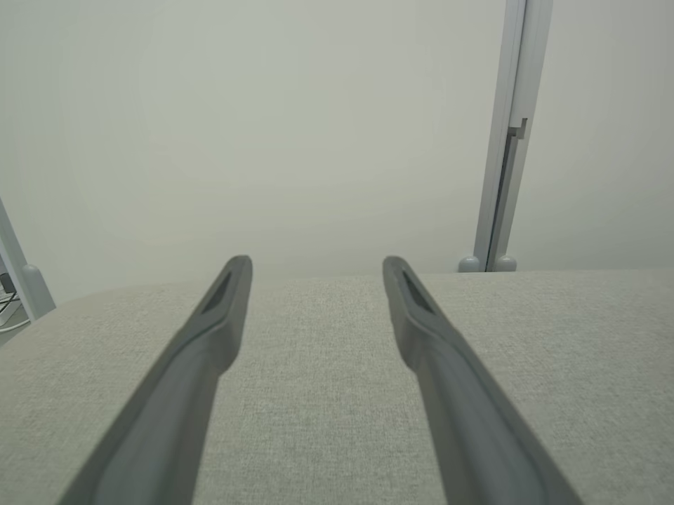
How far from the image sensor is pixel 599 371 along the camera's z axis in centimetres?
25.5

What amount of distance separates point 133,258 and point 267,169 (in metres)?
0.38

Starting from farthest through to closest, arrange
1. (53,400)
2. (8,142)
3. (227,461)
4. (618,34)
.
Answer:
(8,142), (618,34), (53,400), (227,461)

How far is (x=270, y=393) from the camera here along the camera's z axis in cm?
25.4

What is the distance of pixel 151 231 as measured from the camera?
724 millimetres

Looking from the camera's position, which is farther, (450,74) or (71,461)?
(450,74)

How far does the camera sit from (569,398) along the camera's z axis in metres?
0.24

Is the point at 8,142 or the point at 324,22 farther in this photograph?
the point at 8,142

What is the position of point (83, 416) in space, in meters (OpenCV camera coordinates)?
(-0.183, 0.120, 0.245)

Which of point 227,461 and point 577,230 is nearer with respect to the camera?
point 227,461

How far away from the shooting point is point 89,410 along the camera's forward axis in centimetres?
25.0

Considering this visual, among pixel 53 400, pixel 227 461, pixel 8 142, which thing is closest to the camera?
pixel 227 461

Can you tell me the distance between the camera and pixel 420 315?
0.08 meters

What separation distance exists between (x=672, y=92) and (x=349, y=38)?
555mm

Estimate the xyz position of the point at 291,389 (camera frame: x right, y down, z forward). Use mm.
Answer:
(-33, 100, 257)

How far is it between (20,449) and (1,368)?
0.13 meters

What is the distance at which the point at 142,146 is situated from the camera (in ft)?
2.10

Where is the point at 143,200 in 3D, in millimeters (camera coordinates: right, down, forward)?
(-392, -107, 691)

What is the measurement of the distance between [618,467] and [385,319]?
0.616 feet

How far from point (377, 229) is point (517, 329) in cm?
41.9

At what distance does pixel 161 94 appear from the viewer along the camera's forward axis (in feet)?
1.95

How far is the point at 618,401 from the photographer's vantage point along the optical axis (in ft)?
0.76

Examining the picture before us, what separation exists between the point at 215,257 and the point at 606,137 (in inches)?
30.83
